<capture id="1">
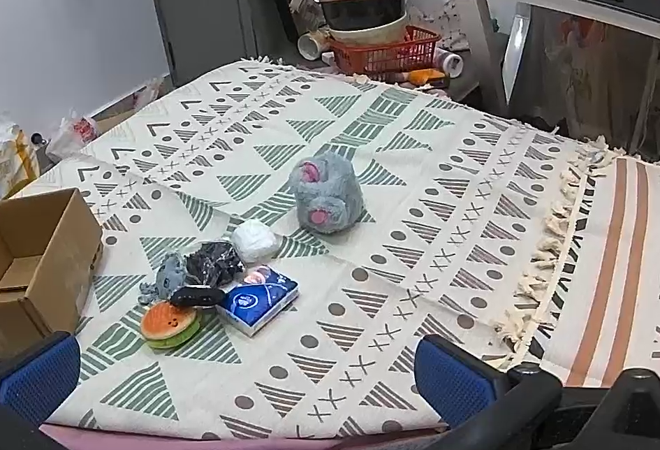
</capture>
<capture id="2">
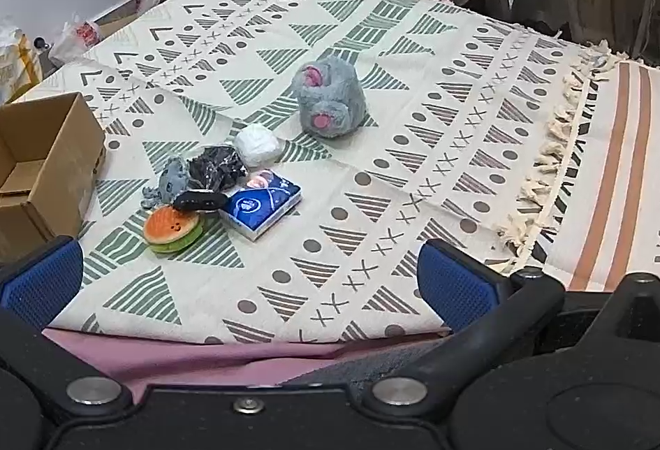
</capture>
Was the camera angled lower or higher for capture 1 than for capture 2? higher
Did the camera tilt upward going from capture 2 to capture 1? yes
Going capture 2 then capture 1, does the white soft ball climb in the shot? no
